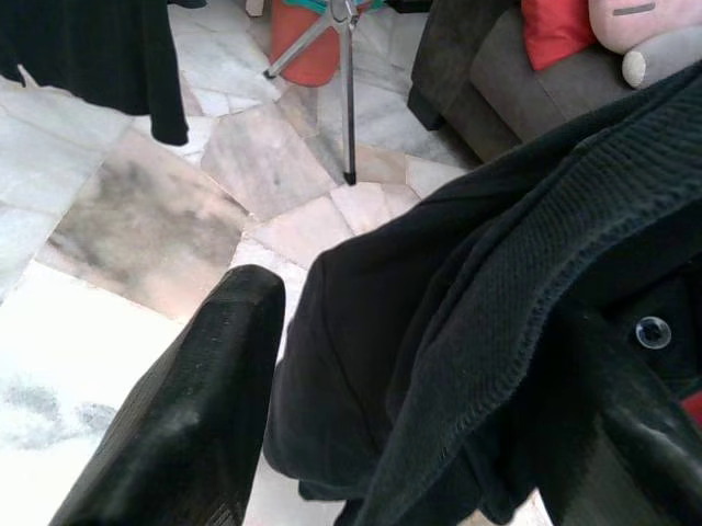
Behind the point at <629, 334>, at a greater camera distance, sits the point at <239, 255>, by seventy-nine centimetres.
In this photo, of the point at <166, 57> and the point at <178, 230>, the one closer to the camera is the point at <166, 57>.
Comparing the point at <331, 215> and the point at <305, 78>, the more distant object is the point at <305, 78>.
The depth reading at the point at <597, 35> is ninety-one centimetres.
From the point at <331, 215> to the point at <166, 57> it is forty-nine centimetres.
